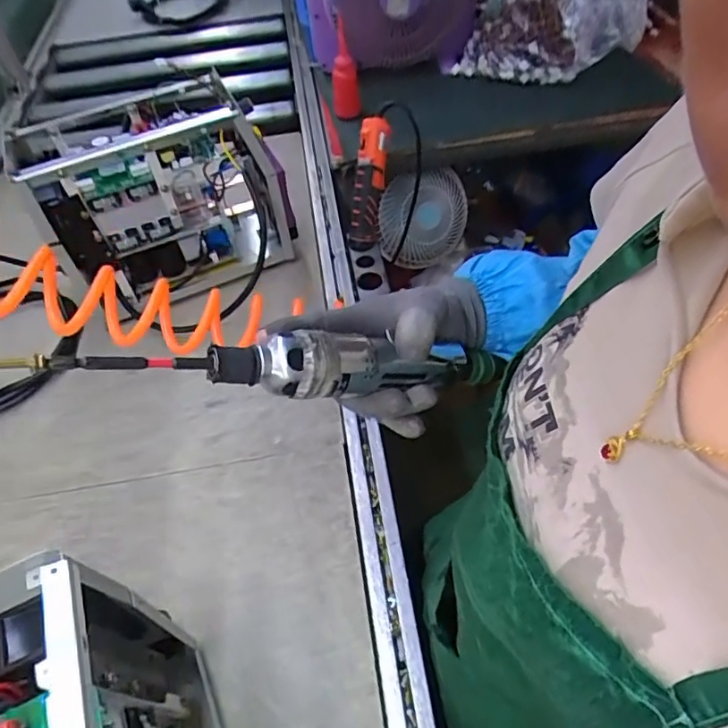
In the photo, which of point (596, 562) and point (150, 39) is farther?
point (150, 39)

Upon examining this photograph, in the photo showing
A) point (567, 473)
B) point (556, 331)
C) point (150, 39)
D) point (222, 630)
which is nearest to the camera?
point (567, 473)

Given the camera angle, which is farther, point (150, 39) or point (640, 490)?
point (150, 39)

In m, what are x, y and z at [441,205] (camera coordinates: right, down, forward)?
(0.149, -0.305, 1.067)

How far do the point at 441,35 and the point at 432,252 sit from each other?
1.283ft

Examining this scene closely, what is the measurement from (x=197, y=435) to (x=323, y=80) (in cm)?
74.1

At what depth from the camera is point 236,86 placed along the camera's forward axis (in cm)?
122.5

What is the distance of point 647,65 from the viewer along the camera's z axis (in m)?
1.023

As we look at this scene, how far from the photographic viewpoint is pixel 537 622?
0.830 ft

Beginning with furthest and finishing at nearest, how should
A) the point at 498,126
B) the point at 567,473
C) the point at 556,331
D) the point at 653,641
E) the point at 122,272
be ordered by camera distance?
the point at 498,126
the point at 122,272
the point at 556,331
the point at 567,473
the point at 653,641

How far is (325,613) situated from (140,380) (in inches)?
15.22

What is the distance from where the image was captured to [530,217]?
1310 mm

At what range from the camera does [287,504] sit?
60.6 cm

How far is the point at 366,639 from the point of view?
51.5 cm

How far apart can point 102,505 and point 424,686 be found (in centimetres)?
39.2

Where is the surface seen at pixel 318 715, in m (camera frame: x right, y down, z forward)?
(-0.039, 0.301, 0.477)

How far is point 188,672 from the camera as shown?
49.1 centimetres

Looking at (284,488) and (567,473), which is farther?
(284,488)

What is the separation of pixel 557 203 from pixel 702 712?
1264 millimetres

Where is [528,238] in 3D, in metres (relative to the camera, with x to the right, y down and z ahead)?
(0.389, -0.298, 1.318)

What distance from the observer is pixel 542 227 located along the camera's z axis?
1.317 m

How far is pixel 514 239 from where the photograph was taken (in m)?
1.315

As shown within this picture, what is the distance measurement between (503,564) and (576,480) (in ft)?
0.232
